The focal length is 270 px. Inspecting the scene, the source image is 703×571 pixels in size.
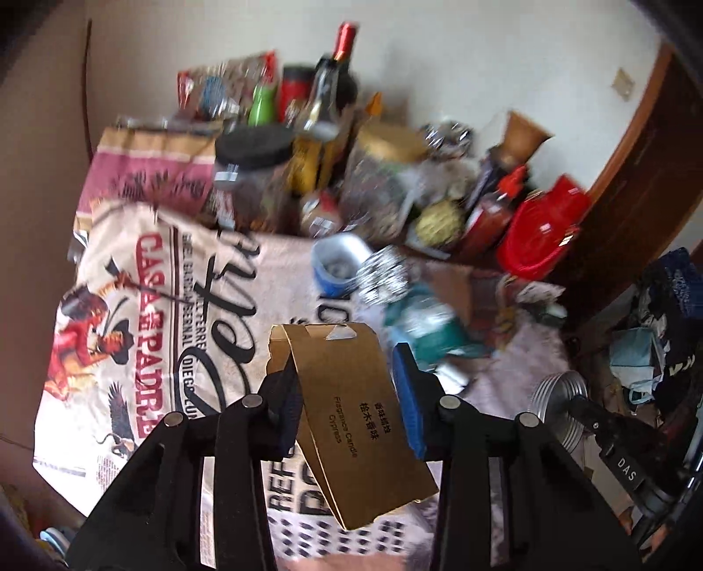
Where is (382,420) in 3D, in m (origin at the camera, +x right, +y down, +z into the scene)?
(0.013, 0.060, 0.107)

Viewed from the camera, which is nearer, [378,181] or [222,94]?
[378,181]

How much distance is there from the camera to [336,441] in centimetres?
9.7

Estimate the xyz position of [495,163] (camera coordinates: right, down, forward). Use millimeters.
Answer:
(225, -188, 353)

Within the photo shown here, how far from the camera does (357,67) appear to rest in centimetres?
42.5

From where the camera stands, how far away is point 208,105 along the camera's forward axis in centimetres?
42.9

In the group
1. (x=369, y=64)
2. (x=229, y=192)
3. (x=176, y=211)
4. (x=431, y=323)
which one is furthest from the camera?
(x=369, y=64)

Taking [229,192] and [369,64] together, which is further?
[369,64]

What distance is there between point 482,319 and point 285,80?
0.48 meters

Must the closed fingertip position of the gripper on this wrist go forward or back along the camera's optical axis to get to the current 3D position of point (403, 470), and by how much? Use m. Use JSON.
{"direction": "back", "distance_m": 0.037}

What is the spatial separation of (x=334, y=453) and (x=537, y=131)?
17.99 inches

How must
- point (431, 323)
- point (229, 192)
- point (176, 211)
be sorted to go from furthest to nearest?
point (176, 211), point (229, 192), point (431, 323)

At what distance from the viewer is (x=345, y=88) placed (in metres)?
0.33

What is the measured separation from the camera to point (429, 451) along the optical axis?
66 mm

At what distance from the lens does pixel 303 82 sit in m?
0.34

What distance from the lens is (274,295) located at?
0.31 m

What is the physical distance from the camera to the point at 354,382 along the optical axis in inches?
4.59

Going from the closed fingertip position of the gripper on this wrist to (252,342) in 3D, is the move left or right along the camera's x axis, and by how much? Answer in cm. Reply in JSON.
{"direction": "left", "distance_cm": 10.6}

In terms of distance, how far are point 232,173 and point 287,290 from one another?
0.15 m

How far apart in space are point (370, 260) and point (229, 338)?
17.3 cm

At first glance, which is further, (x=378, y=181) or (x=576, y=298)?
(x=576, y=298)

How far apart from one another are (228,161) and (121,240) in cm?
17.6

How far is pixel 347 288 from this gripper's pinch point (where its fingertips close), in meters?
0.19

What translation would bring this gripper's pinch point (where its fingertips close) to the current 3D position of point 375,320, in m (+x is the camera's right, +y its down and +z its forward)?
(0.027, 0.010, 0.186)

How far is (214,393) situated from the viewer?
23.0 centimetres

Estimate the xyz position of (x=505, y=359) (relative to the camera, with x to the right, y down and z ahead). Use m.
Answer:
(0.208, 0.104, 0.313)

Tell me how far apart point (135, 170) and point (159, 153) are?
0.158 feet
